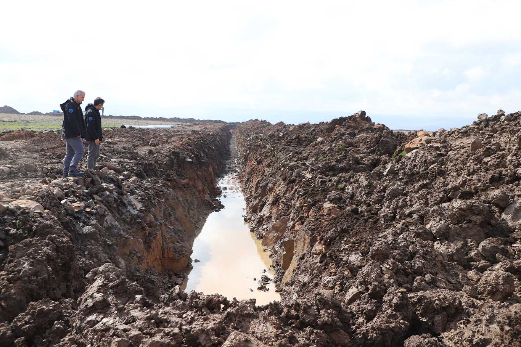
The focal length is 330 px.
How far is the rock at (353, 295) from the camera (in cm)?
517.6
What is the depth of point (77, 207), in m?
6.63
